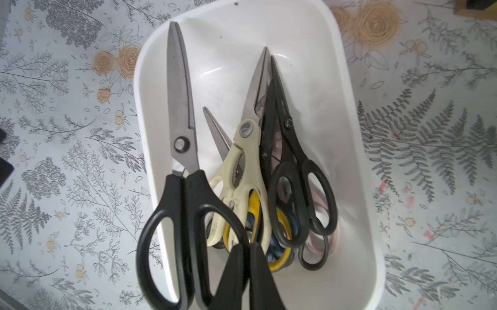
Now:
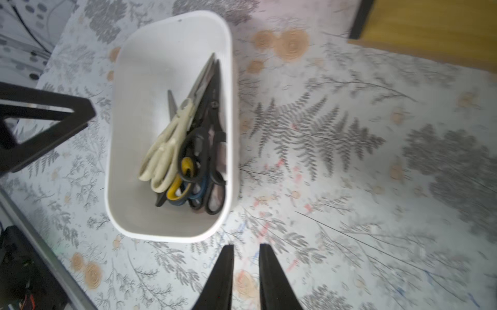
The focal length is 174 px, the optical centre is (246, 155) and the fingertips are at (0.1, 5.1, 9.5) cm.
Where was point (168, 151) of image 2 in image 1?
[243, 203]
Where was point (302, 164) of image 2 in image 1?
[413, 183]
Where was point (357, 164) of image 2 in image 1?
[486, 174]
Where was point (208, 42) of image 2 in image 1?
[268, 32]
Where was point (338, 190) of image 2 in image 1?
[465, 209]
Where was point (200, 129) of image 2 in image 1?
[286, 165]
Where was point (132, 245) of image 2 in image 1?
out of view
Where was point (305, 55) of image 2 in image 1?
[397, 38]
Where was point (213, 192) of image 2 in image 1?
[306, 240]
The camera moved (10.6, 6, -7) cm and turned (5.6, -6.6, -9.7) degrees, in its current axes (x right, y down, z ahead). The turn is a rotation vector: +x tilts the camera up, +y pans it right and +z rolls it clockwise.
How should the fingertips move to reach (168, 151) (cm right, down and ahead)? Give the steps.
In image 1: (243, 203)
Lens distortion: small
Corrected for the turn = (243, 203) rotated by (-5.6, 6.6, 9.7) degrees = (253, 222)
Parallax in x = 253 - 168 = 85 px
Pixels from centre = 253 - 246 = 7 px
Depth = (focal length * move right - pixels from centre * move ahead) / parallax = (174 * 10.6 - 7 * (-7)) / 85 = (1844.4 - (-49)) / 85 = 1893.4 / 85 = 22.3 cm
Right of the camera = (x - centre x) * depth / focal length = (168 - 246) * 22.3 / 174 = -10.0 cm
Down from the camera = (y - centre y) * depth / focal length = (151 - 155) * 22.3 / 174 = -0.5 cm
Offset = (right, down, depth) - fingertips = (-10.0, -0.5, 22.3) - (0.1, 5.1, 9.5) = (-10.1, -5.6, 12.8) cm
Would the fingertips close on that exact spot? no
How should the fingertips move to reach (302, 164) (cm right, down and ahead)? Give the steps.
In image 1: (413, 183)
Lens distortion: small
Corrected for the turn = (413, 183) rotated by (-5.6, 6.6, 9.7) degrees = (453, 240)
Parallax in x = 453 - 302 = 151 px
Pixels from centre = 453 - 246 = 207 px
Depth = (focal length * move right - pixels from centre * move ahead) / parallax = (174 * 10.6 - 207 * (-7)) / 151 = (1844.4 - (-1449)) / 151 = 3293.4 / 151 = 21.8 cm
Right of the camera = (x - centre x) * depth / focal length = (302 - 246) * 21.8 / 174 = 7.0 cm
Down from the camera = (y - centre y) * depth / focal length = (164 - 155) * 21.8 / 174 = 1.1 cm
Offset = (right, down, depth) - fingertips = (7.0, 1.1, 21.8) - (0.1, 5.1, 9.5) = (6.9, -4.0, 12.3) cm
Would the fingertips close on that exact spot? no
